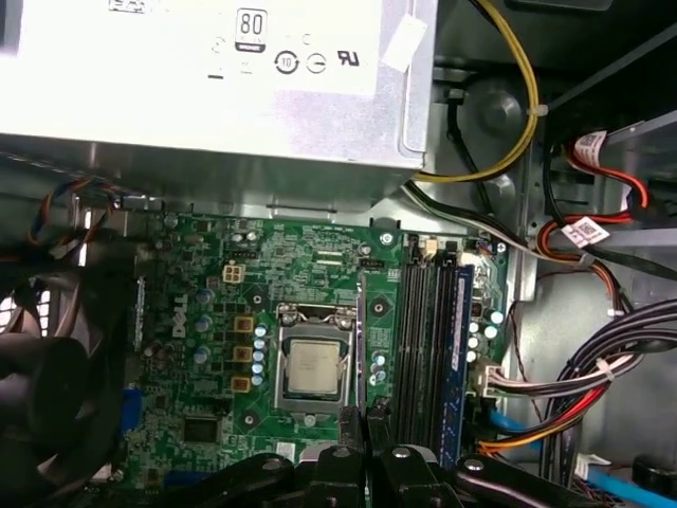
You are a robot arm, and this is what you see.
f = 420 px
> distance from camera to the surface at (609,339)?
0.215 m
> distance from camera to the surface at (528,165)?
0.271 m
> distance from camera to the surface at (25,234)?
0.168 m
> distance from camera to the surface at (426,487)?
0.091 m
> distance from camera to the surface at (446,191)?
0.273 m
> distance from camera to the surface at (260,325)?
0.254 m
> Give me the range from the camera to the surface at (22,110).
0.112 m
